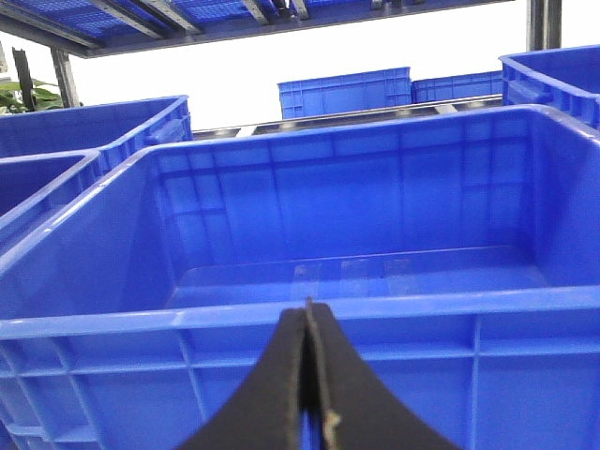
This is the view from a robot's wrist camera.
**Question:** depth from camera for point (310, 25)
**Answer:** approximately 1836 mm

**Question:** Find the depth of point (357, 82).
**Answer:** approximately 1392 mm

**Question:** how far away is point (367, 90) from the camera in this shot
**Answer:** approximately 1396 mm

